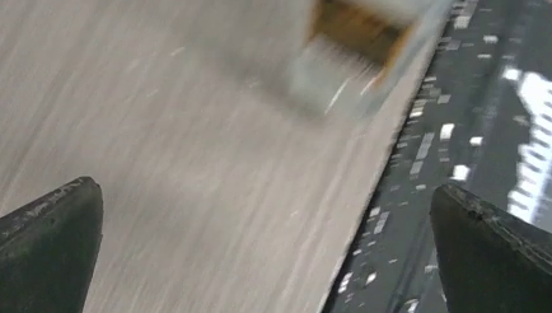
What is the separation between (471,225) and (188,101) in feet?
0.94

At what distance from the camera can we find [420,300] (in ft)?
1.36

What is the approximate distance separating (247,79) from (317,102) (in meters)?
0.05

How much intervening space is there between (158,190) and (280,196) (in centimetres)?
8.5

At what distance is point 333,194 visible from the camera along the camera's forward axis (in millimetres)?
404

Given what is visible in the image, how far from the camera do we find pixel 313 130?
40.2 centimetres

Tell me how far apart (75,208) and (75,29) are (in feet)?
0.88

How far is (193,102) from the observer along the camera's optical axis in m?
0.38

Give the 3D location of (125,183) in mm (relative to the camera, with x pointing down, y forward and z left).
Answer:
(18, 368, 101)

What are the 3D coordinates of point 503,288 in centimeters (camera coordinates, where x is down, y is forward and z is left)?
(2.4, 10.3, -4.2)

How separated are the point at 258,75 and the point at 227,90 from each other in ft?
0.09

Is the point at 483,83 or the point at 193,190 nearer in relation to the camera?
the point at 193,190

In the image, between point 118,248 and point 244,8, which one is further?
point 244,8

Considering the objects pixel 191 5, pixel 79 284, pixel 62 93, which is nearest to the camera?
pixel 79 284

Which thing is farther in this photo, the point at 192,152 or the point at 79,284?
the point at 192,152

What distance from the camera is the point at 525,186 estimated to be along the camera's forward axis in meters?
0.44

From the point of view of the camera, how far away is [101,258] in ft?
1.19

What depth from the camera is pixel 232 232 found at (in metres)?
0.38

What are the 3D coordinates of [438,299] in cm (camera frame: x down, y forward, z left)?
(10.6, 41.6, -12.1)

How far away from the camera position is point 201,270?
0.38 meters

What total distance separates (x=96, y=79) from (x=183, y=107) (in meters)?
0.06

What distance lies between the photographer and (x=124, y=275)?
0.36 meters

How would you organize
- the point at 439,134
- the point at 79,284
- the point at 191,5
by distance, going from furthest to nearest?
the point at 439,134 → the point at 191,5 → the point at 79,284
